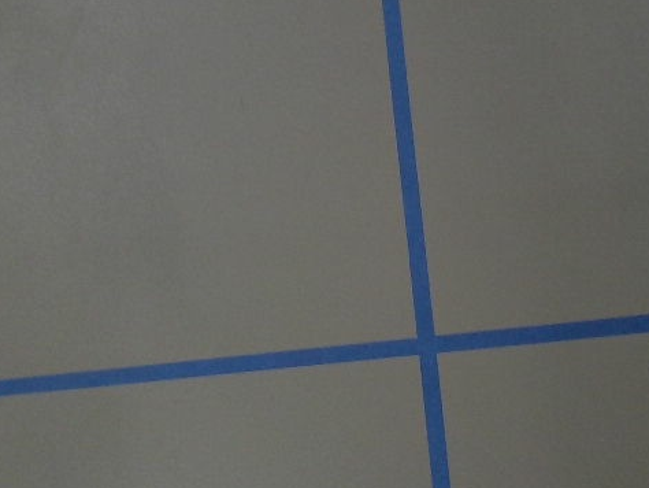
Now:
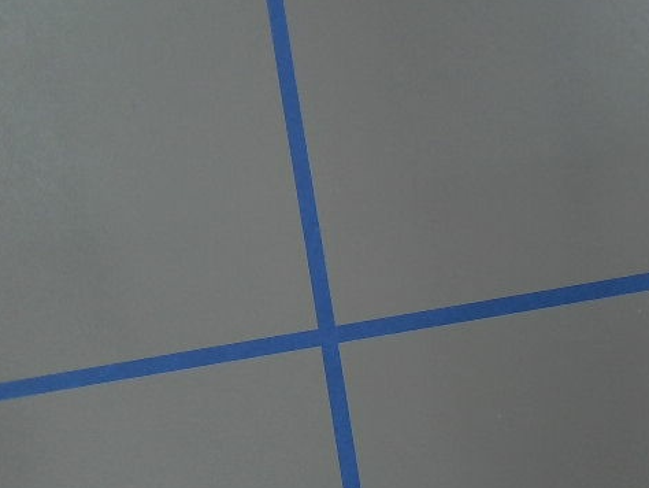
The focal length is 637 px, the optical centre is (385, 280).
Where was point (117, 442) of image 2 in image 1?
[211, 437]
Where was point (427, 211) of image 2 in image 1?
[537, 223]
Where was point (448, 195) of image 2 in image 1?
[560, 206]
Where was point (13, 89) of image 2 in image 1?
[125, 82]
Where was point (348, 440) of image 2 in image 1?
[442, 454]
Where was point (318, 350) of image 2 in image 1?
[415, 359]
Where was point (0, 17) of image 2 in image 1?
[115, 8]
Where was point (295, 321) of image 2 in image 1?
[393, 328]
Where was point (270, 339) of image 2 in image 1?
[367, 345]
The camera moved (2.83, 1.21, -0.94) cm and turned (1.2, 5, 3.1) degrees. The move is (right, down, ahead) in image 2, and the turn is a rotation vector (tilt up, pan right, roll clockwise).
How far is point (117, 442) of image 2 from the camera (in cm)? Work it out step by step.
In image 1: (211, 437)
Lens distortion: small
Without the rotation = (211, 437) rotated by (-1.2, -5, -3.1) degrees = (158, 467)
Shift in x = 158 - 117 = 41 px
Pixels from centre = 158 - 385 = -227 px
Depth = (focal length * move right - pixels from centre * move ahead) / shift = (637 * 2.83 - (-227) * (-0.94)) / 41 = (1802.71 - 213.38) / 41 = 1589.33 / 41 = 38.8 cm
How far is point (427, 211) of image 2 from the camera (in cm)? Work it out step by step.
In image 1: (537, 223)
Lens distortion: small
Without the rotation = (537, 223) rotated by (-1.2, -5, -3.1) degrees = (476, 231)
Shift in x = 476 - 427 = 49 px
Pixels from centre = 476 - 385 = 91 px
Depth = (focal length * move right - pixels from centre * move ahead) / shift = (637 * 2.83 - 91 * (-0.94)) / 49 = (1802.71 - (-85.54)) / 49 = 1888.25 / 49 = 38.5 cm
